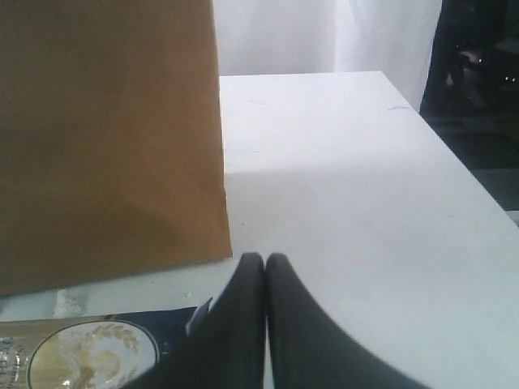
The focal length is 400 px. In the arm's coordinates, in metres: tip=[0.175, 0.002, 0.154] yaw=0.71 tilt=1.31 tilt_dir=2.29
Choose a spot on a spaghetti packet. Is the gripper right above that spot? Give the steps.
Spaghetti packet: at (89, 352)
Going straight down, the gripper lands: below the picture
Gap right in the picture ~ -0.114 m
Gap up in the picture ~ 0.076 m
Picture right, in the arm's axes = (cos(yaw), sin(yaw)) = (cos(0.71), sin(0.71)) = (0.758, 0.652)
Picture up, in the arm's axes = (-sin(yaw), cos(yaw)) = (-0.652, 0.758)
Move = gap right * picture right + gap up * picture up = -0.114 * (0.758, 0.652) + 0.076 * (-0.652, 0.758) = (-0.136, -0.017) m
Goal = tip + move = (0.175, 0.002) + (-0.136, -0.017) = (0.039, -0.015) m
Distance to move = sqrt((-0.136)**2 + (-0.017)**2) = 0.137 m
Lined up (within 0.02 m)? 0.137 >= 0.02, so no
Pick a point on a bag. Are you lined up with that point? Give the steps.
Bag: at (106, 138)
Going straight down, the gripper lands: below the picture
Gap right in the picture ~ -0.094 m
Gap up in the picture ~ 0.139 m
Picture right, in the arm's axes = (cos(yaw), sin(yaw)) = (cos(0.71), sin(0.71)) = (0.758, 0.652)
Picture up, in the arm's axes = (-sin(yaw), cos(yaw)) = (-0.652, 0.758)
Move = gap right * picture right + gap up * picture up = -0.094 * (0.758, 0.652) + 0.139 * (-0.652, 0.758) = (-0.162, 0.044) m
Goal = tip + move = (0.175, 0.002) + (-0.162, 0.044) = (0.013, 0.046) m
Distance to move = sqrt((-0.162)**2 + 0.044**2) = 0.168 m
Lined up (within 0.02 m)? 0.168 >= 0.02, so no
